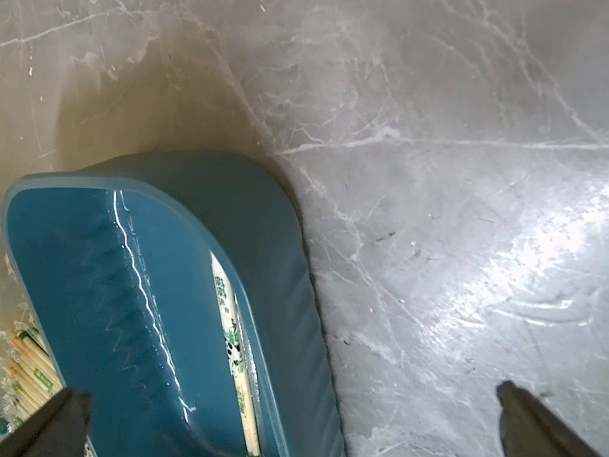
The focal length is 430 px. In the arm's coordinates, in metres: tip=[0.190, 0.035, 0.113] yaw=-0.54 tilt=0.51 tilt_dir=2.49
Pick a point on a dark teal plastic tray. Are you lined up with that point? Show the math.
Dark teal plastic tray: at (115, 231)
Going straight down, the gripper lands at: (406, 196)
Gap right in the picture ≈ -0.175 m
Gap up in the picture ≈ -0.062 m
Picture right, in the arm's axes = (cos(yaw), sin(yaw)) = (cos(-0.54), sin(-0.54)) = (0.858, -0.514)
Picture up, in the arm's axes = (-sin(yaw), cos(yaw)) = (0.514, 0.858)
Move = gap right * picture right + gap up * picture up = -0.175 * (0.858, -0.514) + (-0.062) * (0.514, 0.858) = (-0.182, 0.037) m
Goal = tip + move = (0.190, 0.035) + (-0.182, 0.037) = (0.008, 0.072) m
Length of the move = sqrt((-0.182)^2 + 0.037^2) = 0.186 m
Lined up (within 0.02 m)? 0.186 >= 0.02, so no
